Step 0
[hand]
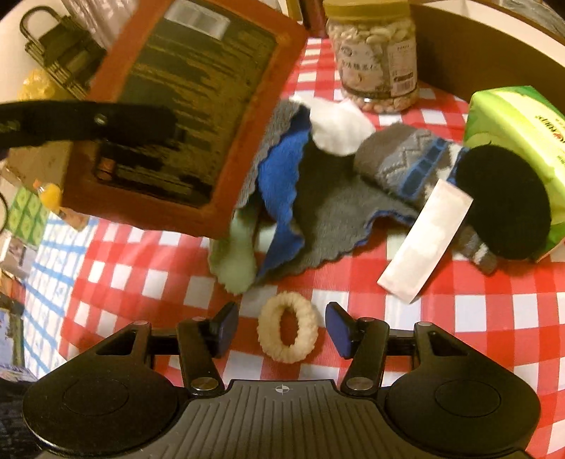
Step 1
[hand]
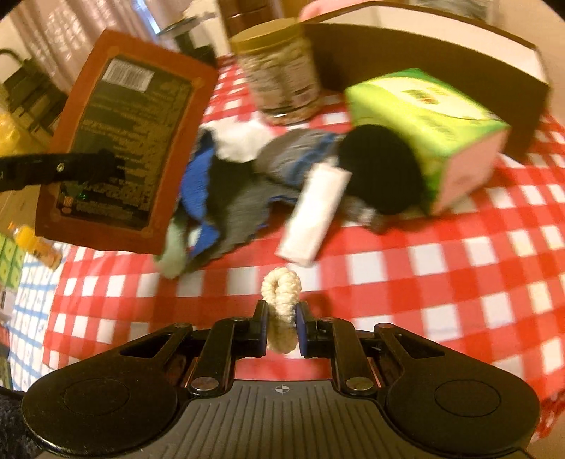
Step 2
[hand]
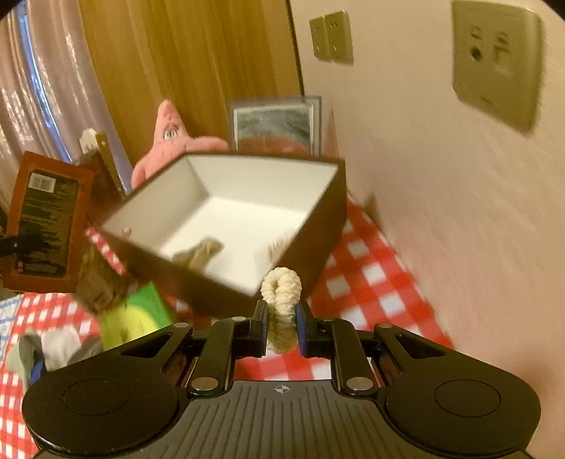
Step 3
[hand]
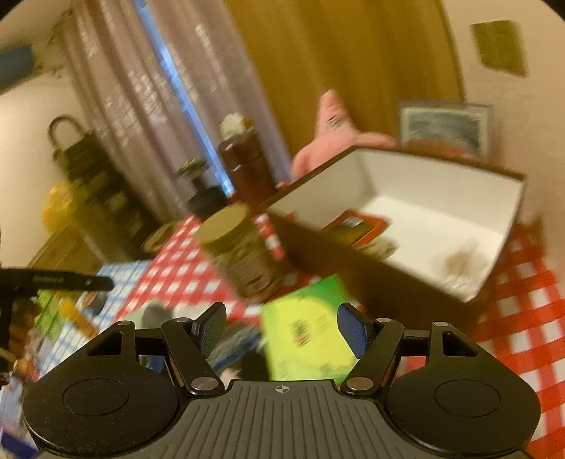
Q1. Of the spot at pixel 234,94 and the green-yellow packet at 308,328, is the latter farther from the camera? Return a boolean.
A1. False

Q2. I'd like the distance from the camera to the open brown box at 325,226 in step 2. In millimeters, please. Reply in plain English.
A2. 330 millimeters.

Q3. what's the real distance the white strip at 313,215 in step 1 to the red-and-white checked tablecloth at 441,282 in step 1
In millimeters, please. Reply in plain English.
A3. About 123 millimeters.

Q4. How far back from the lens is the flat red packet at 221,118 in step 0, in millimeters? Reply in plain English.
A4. The flat red packet at 221,118 in step 0 sits about 120 millimeters away.

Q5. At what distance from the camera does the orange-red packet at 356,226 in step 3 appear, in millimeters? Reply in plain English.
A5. About 477 millimeters from the camera.

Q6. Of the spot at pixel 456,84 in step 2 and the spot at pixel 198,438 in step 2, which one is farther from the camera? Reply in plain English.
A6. The spot at pixel 456,84 in step 2 is further away.

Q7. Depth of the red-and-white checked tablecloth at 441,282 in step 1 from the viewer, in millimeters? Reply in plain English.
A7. Maybe 184 millimeters.

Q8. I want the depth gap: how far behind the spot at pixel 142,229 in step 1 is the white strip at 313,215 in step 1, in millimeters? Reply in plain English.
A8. It's 57 millimeters deeper.

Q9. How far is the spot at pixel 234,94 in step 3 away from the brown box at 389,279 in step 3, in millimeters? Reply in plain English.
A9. Around 1519 millimeters, point to point.

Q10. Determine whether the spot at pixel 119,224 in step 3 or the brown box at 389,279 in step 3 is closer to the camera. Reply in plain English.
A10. Going with the brown box at 389,279 in step 3.

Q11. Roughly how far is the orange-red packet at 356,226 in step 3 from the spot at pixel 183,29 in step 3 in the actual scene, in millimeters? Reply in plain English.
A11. Approximately 1621 millimeters.

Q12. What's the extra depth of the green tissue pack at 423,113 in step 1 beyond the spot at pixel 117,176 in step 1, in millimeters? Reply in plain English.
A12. The green tissue pack at 423,113 in step 1 sits 33 millimeters further back.

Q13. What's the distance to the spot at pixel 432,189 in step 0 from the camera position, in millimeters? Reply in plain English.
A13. About 165 millimeters.

